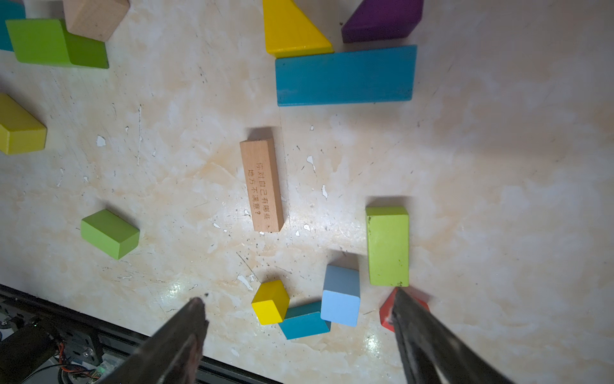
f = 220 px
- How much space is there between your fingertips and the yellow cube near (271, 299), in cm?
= 11.9
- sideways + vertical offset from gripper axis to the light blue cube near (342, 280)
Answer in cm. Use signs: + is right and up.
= 3.5, -6.3
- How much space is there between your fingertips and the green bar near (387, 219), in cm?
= 9.8
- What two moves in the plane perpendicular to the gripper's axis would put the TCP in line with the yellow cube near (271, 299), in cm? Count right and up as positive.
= -2.8, -8.9
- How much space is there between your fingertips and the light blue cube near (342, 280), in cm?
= 10.1
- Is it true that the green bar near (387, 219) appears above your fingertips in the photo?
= yes
